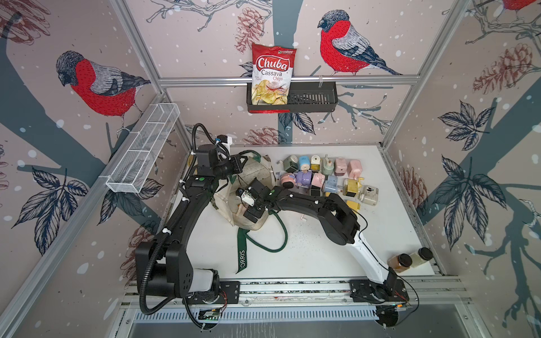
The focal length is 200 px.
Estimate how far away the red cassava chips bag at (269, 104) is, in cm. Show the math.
Real size: about 15.8 cm
Edges: (251, 104), (287, 104)
Size in the image = 287 - 251 = 36 px
Depth = focal length * real size / size in the image = 200 * 15.8 / 36 = 87.8 cm
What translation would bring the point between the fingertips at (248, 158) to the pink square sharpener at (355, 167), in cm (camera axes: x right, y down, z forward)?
51.1, 4.4, 21.4
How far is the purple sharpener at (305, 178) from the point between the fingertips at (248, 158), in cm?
33.7
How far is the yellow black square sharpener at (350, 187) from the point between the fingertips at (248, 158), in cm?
52.1
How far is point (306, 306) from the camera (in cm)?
72.1
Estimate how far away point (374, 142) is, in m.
1.277
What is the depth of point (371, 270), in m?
0.623
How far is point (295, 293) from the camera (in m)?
0.756
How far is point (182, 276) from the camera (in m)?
0.425
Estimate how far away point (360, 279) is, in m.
0.766
